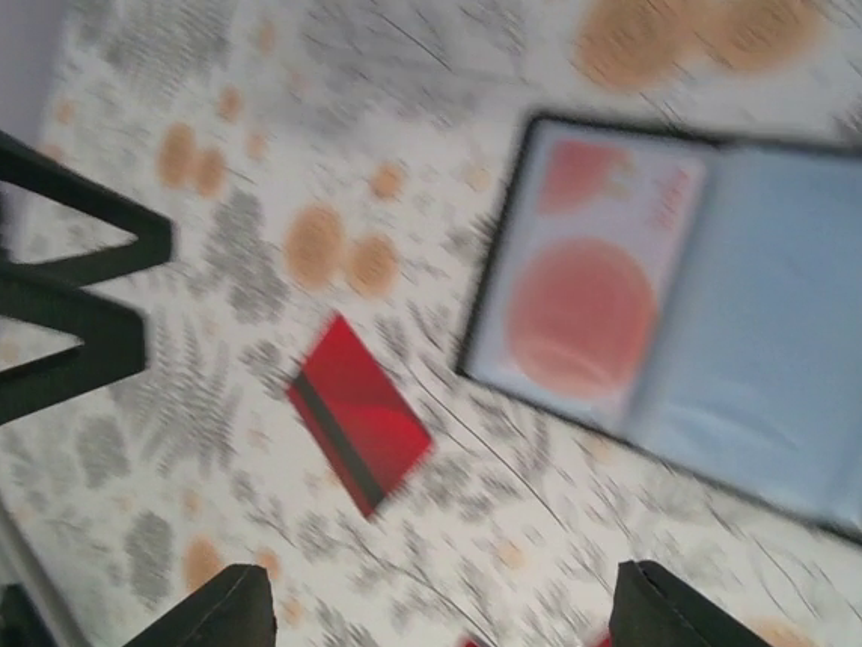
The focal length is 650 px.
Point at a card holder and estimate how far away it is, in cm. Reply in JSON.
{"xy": [746, 290], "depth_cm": 19.5}
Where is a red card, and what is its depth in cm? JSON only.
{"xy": [369, 433], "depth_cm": 29.1}
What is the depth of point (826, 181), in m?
0.187
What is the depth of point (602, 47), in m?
0.231
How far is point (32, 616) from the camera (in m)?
0.483
